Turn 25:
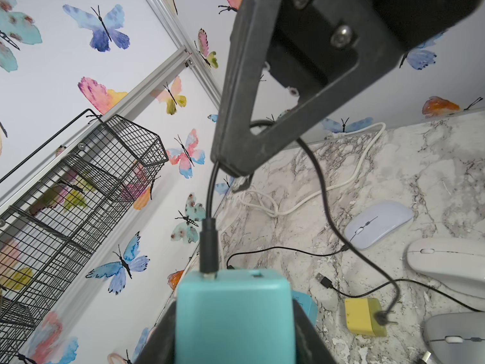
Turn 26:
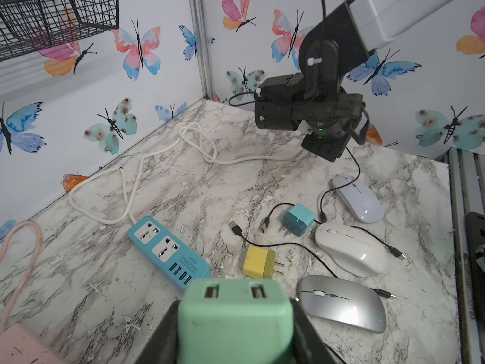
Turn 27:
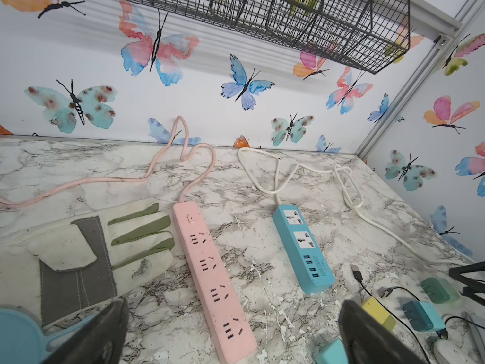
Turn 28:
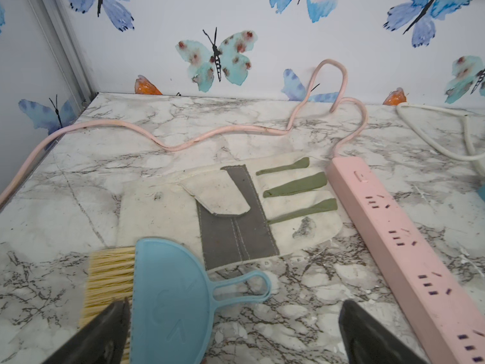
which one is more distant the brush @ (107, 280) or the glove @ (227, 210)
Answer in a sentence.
I think the glove.
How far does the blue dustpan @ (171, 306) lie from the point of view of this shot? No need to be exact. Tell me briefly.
Approximately 17 centimetres.
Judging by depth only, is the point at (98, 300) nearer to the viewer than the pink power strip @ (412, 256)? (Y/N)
Y
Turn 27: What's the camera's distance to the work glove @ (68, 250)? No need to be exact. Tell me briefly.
Close to 27 centimetres.
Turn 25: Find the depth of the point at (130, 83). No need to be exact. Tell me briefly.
About 54 centimetres.
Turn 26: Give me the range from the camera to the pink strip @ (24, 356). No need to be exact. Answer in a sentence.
It's about 24 centimetres away.
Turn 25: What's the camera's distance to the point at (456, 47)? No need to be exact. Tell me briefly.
48 centimetres.
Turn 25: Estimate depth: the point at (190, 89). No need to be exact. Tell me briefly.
70 centimetres from the camera.
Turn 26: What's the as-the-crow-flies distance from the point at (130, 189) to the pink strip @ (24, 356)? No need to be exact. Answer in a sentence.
It's about 29 centimetres.
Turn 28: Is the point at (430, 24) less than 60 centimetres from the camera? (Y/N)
Y
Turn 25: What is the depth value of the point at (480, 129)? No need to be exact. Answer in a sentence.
I'd estimate 45 centimetres.
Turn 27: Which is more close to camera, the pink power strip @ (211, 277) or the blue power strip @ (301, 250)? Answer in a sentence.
That would be the pink power strip.
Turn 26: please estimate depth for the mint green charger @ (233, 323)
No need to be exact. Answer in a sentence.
It's roughly 7 centimetres from the lens.
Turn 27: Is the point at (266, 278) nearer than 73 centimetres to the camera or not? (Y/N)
Y
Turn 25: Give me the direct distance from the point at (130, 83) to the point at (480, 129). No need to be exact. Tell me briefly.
Close to 77 centimetres.
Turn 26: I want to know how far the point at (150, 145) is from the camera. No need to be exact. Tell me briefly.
Roughly 58 centimetres from the viewpoint.
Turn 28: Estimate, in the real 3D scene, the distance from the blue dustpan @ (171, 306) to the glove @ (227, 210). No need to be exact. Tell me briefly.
10 centimetres
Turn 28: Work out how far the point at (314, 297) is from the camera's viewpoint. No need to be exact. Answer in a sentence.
It's roughly 20 centimetres from the lens.
